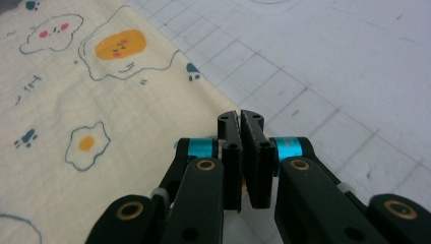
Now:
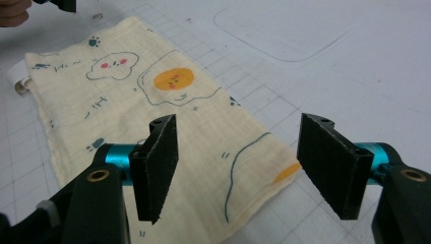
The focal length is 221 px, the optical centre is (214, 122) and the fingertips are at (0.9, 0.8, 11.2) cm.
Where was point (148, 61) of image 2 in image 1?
[94, 23]
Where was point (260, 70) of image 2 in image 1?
[234, 20]
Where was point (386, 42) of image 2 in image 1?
out of view
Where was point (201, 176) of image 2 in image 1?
[147, 174]
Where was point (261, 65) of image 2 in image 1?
[235, 13]
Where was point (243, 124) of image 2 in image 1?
[202, 101]
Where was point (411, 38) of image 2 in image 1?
out of view
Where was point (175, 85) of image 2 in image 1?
[120, 53]
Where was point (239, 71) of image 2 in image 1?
[206, 24]
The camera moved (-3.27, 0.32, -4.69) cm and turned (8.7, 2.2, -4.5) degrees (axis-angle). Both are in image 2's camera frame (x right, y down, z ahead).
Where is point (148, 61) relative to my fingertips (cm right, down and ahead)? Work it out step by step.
Same point in image 1: (94, 23)
Lens distortion: small
Without the rotation = (94, 23) rotated by (-8.7, -2.2, 4.5) degrees = (97, 51)
Disparity in x = 97 - 148 = -51 px
Pixels from centre = 97 - 214 = -117 px
Depth = (focal length * move right - pixels from centre * move ahead) / disparity = (221 * (-3.27) - (-117) * (-4.69)) / (-51) = (-722.67 - 548.73) / (-51) = -1271.4 / (-51) = 24.9 cm
Right of the camera = (x - centre x) * depth / focal length = (148 - 214) * 24.9 / 221 = -7.4 cm
Down from the camera = (y - centre y) * depth / focal length = (61 - 122) * 24.9 / 221 = -6.9 cm
From the fingertips = (right, down, depth) - fingertips = (-7.4, -6.9, 24.9) - (0.9, 0.8, 11.2) = (-8.3, -7.7, 13.7) cm
Would the fingertips close on that exact spot? no
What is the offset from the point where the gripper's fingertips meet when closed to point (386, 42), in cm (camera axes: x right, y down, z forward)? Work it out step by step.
Same point in image 1: out of view, so can't triangulate
Depth: about 21.0 cm
Right of the camera: about 16.5 cm
Down from the camera: about -7.7 cm
From the fingertips = (right, down, depth) - fingertips = (16.5, -7.7, 21.0) - (0.9, 0.8, 11.2) = (15.6, -8.5, 9.8) cm
Would the fingertips close on that exact spot? no
